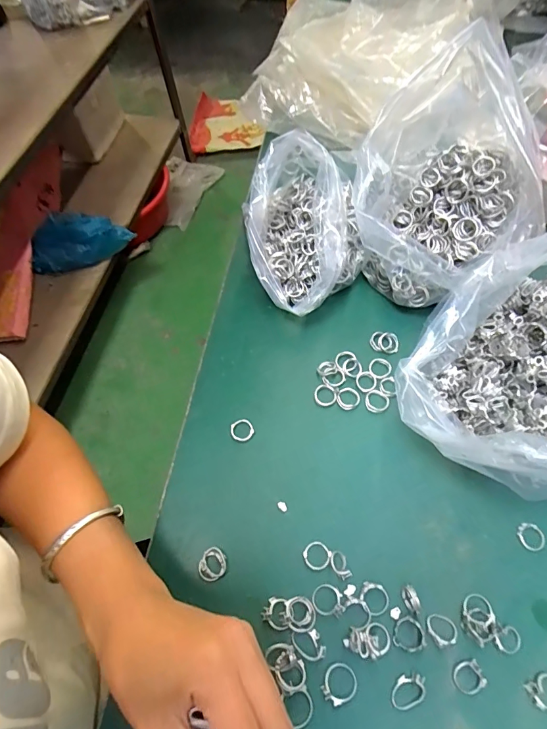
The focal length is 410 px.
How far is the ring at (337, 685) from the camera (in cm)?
28.5
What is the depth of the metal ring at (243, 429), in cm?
38.0
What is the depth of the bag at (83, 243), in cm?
114.2
